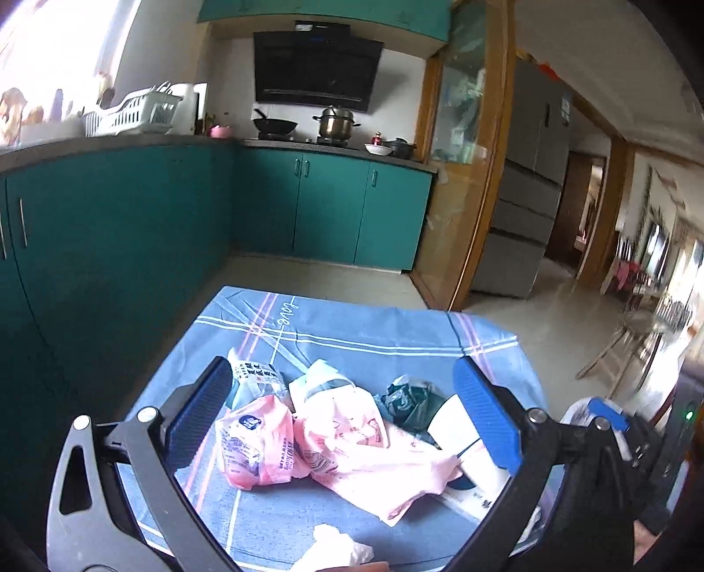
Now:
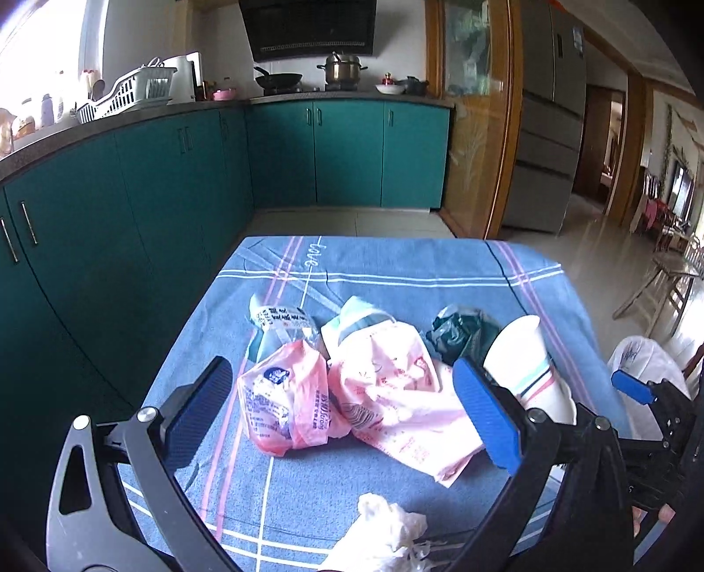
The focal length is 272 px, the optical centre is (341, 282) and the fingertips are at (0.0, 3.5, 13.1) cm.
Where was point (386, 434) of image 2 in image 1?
[340, 479]
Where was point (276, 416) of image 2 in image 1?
[247, 456]
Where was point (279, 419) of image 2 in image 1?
[249, 458]
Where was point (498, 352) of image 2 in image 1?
[442, 418]
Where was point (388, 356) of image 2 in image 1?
[346, 416]
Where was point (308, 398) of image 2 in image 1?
[277, 443]
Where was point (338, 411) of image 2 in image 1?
[299, 456]
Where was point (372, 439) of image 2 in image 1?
[328, 482]
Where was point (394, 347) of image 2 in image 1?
[352, 409]
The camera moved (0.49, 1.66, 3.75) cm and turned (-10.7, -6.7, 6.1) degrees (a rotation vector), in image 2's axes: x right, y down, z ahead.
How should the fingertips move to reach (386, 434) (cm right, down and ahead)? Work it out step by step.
Match in image 1: (340, 479)
Lens distortion: too large to triangulate
Depth by eye ≈ 16.1 cm
Right of the camera ≈ 3.1 cm
Down from the camera ≈ 10.3 cm
Offset = (right, down, depth) − fingertips = (3.1, 10.3, 16.1) − (0.0, 3.5, 13.1) = (3.1, 6.8, 3.0) cm
Between the fingers? no
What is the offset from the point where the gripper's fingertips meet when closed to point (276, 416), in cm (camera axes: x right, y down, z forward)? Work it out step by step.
Match in image 1: (247, 456)
Lens distortion: too large to triangulate
Depth by eye ≈ 15.5 cm
Right of the camera ≈ -4.1 cm
Down from the camera ≈ 8.6 cm
Offset = (right, down, depth) − fingertips = (-4.1, 8.6, 15.5) − (0.0, 3.5, 13.1) = (-4.1, 5.1, 2.4) cm
Between the fingers? no
